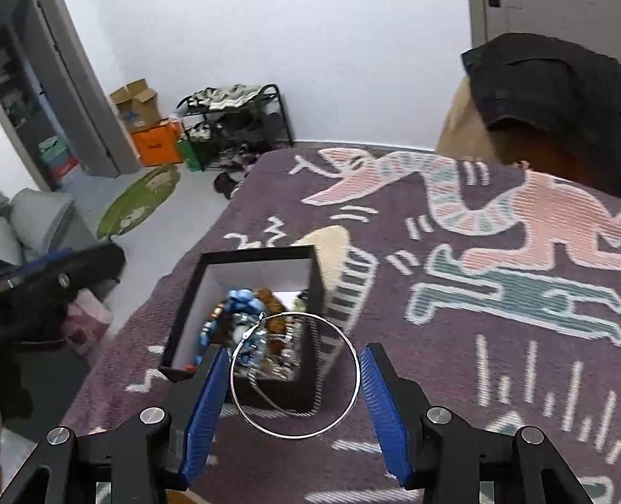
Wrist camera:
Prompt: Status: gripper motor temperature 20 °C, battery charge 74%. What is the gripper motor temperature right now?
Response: 20 °C

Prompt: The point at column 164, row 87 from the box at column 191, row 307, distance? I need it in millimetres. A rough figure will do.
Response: around 2273 millimetres

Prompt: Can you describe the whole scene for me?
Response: A gripper with blue-padded fingers reaches over a dark purple patterned cloth, where a dark-rimmed open box holds a jumble of bracelets or beaded items. A thin metal ring is in front of the box, between the fingers. Behind are a white wall, a rack of shoes, some cardboard boxes and a dark garment draped at the upper right.

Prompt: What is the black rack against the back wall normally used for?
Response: Storing shoes

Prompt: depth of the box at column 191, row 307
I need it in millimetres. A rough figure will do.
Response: around 255 millimetres

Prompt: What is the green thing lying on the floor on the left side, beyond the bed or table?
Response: It looks like a green oval mat or rug.

